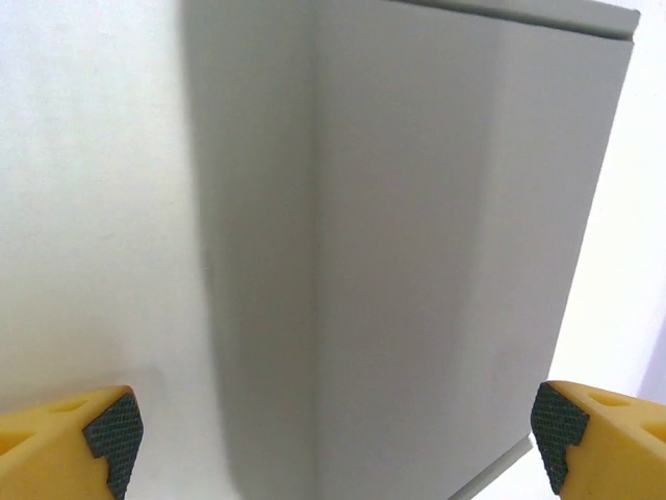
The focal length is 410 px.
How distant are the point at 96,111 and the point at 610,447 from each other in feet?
0.377

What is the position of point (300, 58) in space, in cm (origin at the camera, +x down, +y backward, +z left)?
(-4.7, -10.1, 0.9)

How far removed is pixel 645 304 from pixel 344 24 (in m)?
0.380

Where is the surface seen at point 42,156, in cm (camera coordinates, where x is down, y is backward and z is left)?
(-1.8, -7.9, 5.7)

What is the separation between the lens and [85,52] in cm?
7.8

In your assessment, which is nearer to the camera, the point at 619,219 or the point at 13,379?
the point at 13,379

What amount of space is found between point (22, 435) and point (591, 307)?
30.8cm

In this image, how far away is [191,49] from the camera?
87 mm

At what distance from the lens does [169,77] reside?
0.087m

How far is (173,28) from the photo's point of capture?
0.277 ft

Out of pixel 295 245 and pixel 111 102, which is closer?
pixel 111 102

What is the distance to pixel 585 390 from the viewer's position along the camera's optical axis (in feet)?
0.277

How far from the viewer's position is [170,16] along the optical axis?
8.3 centimetres

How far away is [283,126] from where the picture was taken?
10.5 centimetres

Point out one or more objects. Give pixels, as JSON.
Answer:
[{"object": "paper box", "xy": [437, 260]}]

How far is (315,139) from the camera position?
0.361ft

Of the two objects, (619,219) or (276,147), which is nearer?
(276,147)

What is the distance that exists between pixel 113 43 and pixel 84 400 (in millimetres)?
72
